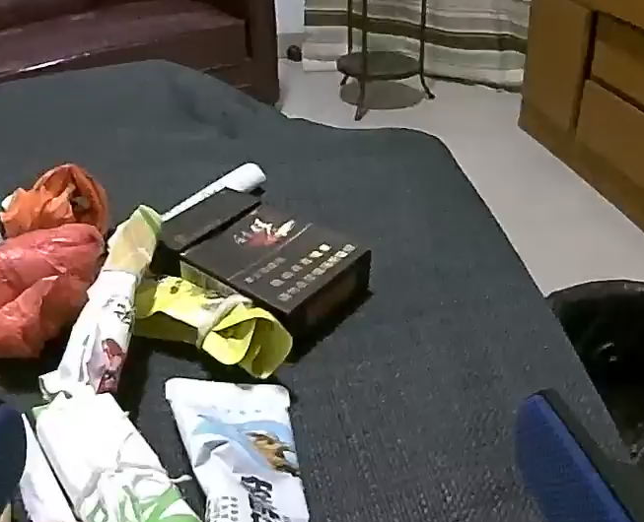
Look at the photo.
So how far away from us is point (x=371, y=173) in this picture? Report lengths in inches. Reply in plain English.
Along the camera's viewing axis, point (x=371, y=173) is 13.1 in out.

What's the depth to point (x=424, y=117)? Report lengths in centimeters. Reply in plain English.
Point (x=424, y=117) appears at a camera distance of 184.3 cm.

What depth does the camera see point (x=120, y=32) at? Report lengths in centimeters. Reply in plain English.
The distance between the lens and point (x=120, y=32) is 162.1 cm.

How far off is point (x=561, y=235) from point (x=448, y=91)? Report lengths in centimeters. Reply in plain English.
The distance separating point (x=448, y=91) and point (x=561, y=235) is roughly 90.4 cm.

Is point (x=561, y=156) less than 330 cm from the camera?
yes

